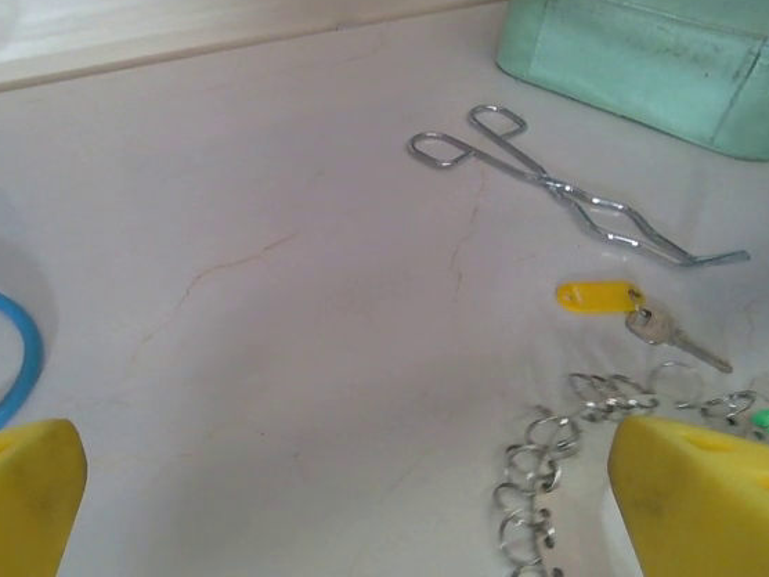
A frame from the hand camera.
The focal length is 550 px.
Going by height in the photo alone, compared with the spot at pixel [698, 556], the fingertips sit higher.
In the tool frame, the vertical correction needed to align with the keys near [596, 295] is 9.1 centimeters down.
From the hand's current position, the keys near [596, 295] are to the right.
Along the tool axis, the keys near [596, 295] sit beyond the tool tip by 20.2 centimeters.
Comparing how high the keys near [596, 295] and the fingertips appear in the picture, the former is higher.
